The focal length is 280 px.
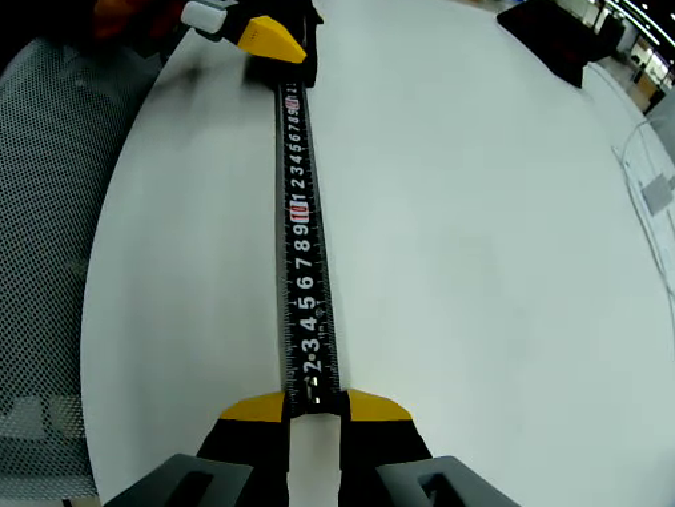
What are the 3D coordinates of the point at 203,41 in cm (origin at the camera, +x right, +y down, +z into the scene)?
(-15.9, -26.2, 24.4)

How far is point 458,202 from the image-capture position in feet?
0.54

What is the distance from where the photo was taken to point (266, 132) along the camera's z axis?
182mm

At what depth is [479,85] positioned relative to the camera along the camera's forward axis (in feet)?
0.71

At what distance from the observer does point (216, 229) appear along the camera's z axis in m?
0.15

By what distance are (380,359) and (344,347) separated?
1.9 centimetres

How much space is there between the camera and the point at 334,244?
6.00 inches

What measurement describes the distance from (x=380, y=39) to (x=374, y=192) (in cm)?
21.0

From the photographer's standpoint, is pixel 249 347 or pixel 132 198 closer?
pixel 249 347

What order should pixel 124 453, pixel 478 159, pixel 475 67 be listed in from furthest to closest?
1. pixel 475 67
2. pixel 478 159
3. pixel 124 453

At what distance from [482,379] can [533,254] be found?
0.288ft

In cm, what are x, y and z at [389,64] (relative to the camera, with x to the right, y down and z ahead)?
(5.2, -17.7, 21.9)

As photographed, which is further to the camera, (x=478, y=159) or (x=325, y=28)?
(x=325, y=28)

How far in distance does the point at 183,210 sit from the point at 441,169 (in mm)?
170

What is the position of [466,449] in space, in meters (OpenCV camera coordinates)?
(0.072, 0.105, 0.114)

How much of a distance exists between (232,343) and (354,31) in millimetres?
326

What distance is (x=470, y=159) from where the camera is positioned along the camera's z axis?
7.05 inches

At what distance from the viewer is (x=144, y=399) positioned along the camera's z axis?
0.11 m

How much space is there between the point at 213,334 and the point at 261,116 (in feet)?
0.51

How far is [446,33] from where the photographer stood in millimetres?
257

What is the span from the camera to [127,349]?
12.4cm

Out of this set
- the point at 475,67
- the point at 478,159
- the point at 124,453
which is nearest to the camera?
the point at 124,453
